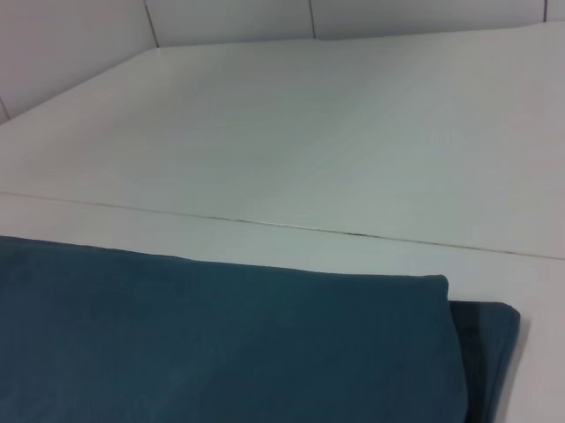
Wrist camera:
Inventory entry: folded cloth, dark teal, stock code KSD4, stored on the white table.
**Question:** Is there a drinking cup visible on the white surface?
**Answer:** No

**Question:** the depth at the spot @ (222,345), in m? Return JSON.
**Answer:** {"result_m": 0.359}

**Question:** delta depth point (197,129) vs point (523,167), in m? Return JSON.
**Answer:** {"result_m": 0.237}

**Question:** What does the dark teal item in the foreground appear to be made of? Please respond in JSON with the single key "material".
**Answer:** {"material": "fabric"}

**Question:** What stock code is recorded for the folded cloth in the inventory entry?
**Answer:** KSD4

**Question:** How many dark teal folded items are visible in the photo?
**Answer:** One

